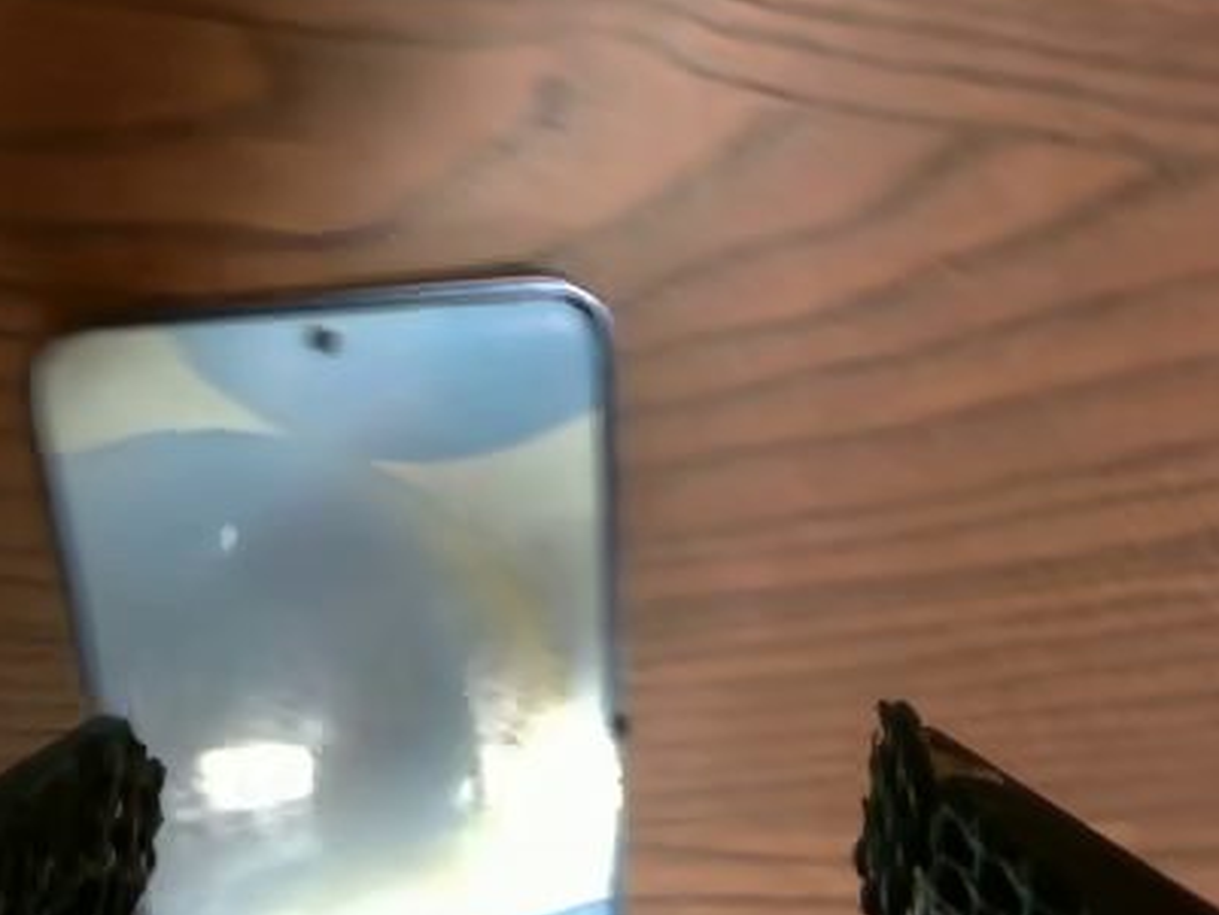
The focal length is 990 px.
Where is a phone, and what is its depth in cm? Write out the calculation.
Position in the image: (329, 457)
Edges: (76, 637), (613, 619)
Apparent span = √((613 − 76)² + (637 − 619)²) = 537 px
Actual span ≈ 7.9 cm
Depth = focal length × actual span / apparent span = 990 × 7.9 / 537 = 14.6 cm
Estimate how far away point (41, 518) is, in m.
0.14
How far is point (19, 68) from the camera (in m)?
0.12
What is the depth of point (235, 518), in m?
0.14
